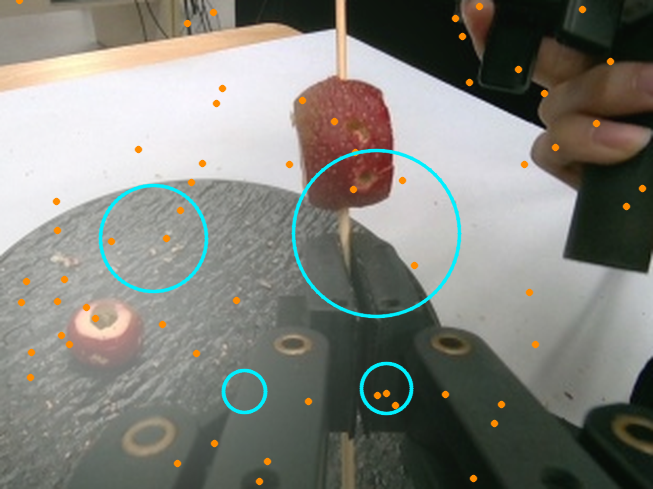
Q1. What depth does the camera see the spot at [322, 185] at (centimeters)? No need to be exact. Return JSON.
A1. {"result_cm": 9}

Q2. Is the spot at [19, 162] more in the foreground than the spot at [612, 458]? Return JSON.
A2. {"result": false}

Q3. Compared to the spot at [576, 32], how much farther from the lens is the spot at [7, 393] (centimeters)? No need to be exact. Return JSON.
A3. {"result_cm": 4}

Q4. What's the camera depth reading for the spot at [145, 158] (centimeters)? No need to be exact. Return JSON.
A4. {"result_cm": 31}

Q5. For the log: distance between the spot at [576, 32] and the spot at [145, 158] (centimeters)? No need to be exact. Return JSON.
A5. {"result_cm": 27}

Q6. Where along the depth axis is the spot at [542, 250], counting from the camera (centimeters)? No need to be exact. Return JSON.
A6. {"result_cm": 31}

